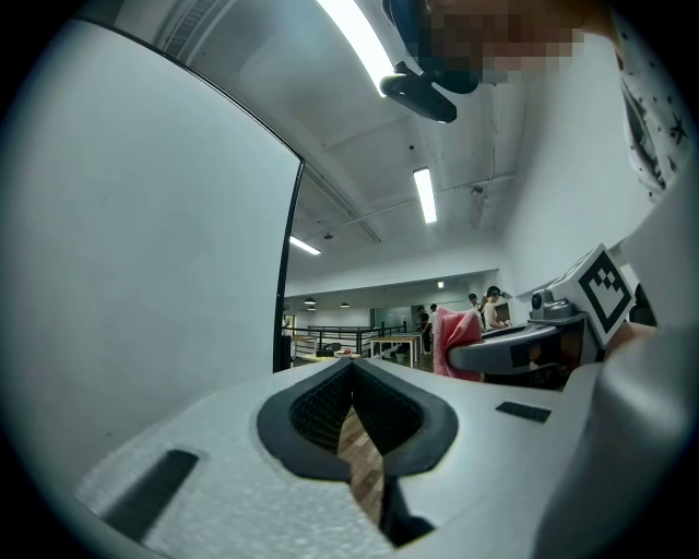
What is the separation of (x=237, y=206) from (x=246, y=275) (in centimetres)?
15.1

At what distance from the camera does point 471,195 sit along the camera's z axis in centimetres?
247.4

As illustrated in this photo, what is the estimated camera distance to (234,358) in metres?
0.255

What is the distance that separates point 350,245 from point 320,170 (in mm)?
2577

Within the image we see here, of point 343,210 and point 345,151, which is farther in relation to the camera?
point 343,210

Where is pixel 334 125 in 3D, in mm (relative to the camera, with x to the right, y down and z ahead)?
(-174, -1901, 1647)

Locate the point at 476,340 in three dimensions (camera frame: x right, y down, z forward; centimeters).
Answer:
(12.9, 6.5, 13.6)

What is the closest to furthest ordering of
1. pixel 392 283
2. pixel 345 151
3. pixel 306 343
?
1. pixel 345 151
2. pixel 392 283
3. pixel 306 343

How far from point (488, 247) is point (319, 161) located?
364.4 cm

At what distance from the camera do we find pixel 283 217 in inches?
16.11

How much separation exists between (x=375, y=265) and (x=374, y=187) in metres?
2.009

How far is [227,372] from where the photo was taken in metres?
0.237

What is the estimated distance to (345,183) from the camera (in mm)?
2593

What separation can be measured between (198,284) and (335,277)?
456.8cm

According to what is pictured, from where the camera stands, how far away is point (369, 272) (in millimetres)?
4254

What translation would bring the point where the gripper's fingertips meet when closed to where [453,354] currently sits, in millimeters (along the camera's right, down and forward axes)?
(95, 24, 27)

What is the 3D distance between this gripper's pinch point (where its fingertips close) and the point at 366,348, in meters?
4.887

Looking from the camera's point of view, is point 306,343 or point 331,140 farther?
point 306,343

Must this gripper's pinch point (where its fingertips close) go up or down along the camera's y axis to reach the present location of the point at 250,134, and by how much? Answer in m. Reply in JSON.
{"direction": "up", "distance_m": 0.433}

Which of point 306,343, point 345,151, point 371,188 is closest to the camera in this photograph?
point 345,151

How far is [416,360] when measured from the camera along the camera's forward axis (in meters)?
4.132

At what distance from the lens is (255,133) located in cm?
33.5

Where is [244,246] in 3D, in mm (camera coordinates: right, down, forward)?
(-219, -62, 310)

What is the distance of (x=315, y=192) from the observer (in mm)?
2894

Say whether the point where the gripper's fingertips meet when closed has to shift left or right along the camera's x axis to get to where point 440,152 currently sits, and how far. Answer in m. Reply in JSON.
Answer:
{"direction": "right", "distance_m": 1.248}

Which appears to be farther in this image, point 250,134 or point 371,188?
point 371,188

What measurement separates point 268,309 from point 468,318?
35.5 cm
